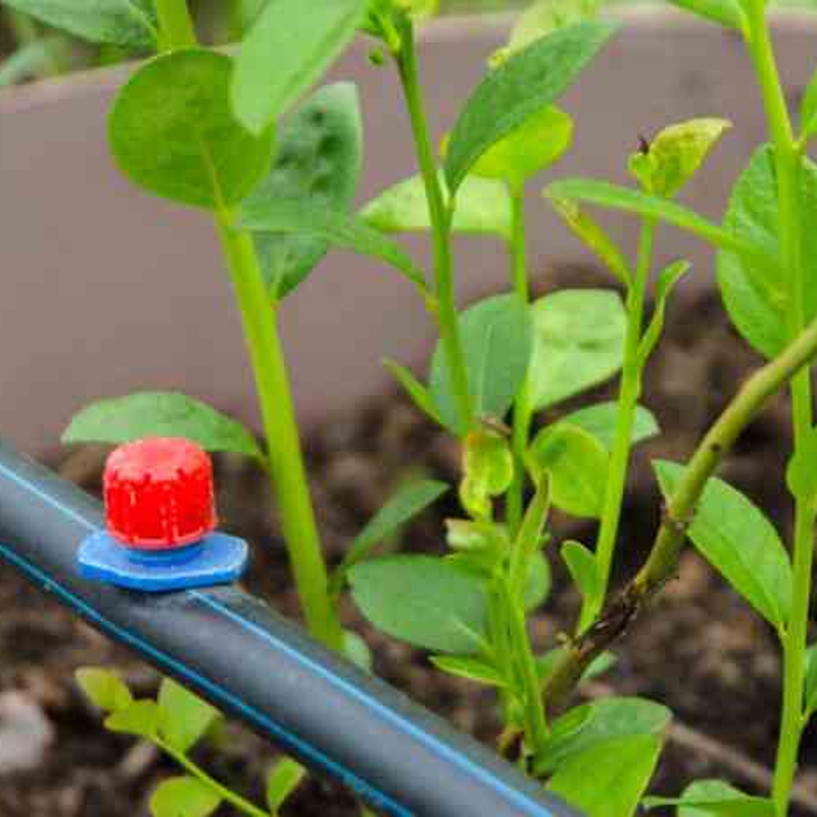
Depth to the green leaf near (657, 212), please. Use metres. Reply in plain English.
From the viewpoint of this photo, the green leaf near (657, 212) is 0.324m away.
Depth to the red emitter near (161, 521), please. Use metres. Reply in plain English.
From the viewpoint of this photo, the red emitter near (161, 521) is 0.383m away.
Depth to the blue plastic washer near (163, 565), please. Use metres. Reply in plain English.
From the viewpoint of this photo, the blue plastic washer near (163, 565) is 0.381m away.
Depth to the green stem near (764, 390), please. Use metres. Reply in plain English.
From the viewpoint of this photo, the green stem near (764, 390) is 0.328m away.
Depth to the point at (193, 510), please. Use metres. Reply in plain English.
From the viewpoint of this photo, the point at (193, 510) is 0.388m away.
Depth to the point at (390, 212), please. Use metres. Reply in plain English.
From the viewpoint of this photo, the point at (390, 212) is 0.435m away.
